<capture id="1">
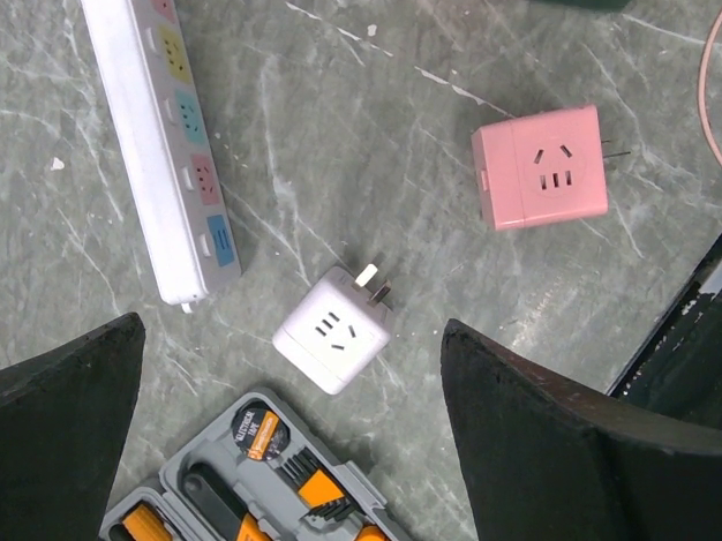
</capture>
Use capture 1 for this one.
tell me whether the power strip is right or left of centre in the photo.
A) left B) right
A) left
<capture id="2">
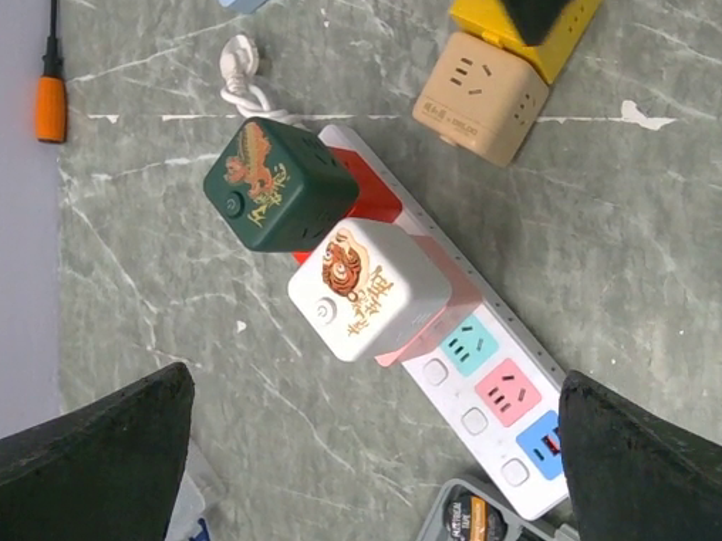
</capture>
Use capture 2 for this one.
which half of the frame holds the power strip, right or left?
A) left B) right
B) right
